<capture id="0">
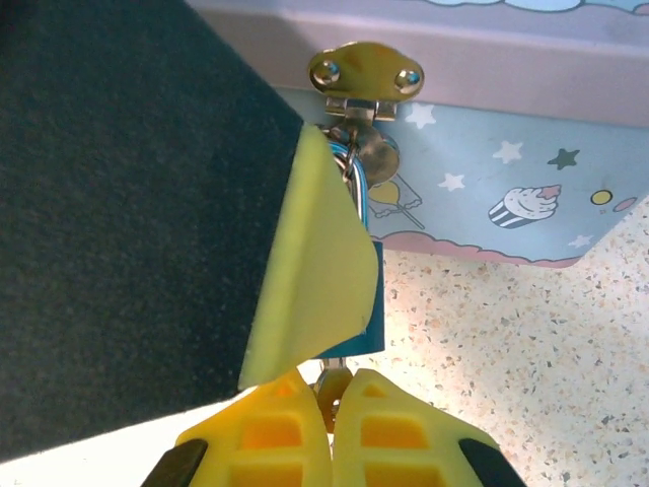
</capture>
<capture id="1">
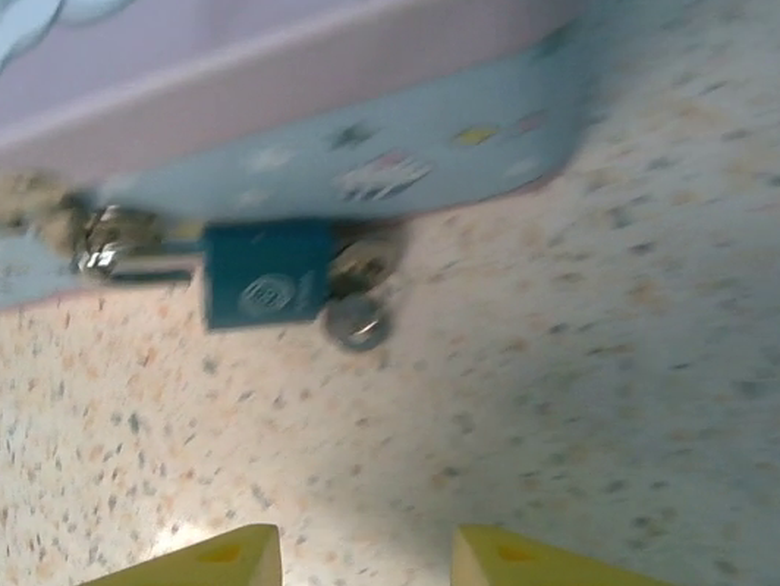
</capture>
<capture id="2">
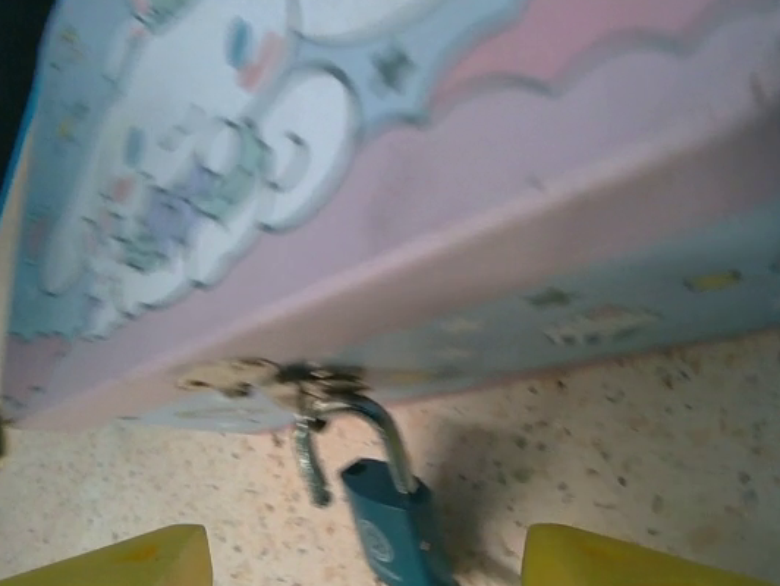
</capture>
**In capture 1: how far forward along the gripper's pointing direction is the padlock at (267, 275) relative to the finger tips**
0.038 metres

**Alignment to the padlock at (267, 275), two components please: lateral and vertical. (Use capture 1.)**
0.019 metres to the left; 0.034 metres up

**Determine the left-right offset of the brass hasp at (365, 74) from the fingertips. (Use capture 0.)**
0.007 metres to the right

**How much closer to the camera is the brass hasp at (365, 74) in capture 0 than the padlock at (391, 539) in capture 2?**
0.032 metres

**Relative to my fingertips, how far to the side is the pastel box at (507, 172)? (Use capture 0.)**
0.049 metres to the right

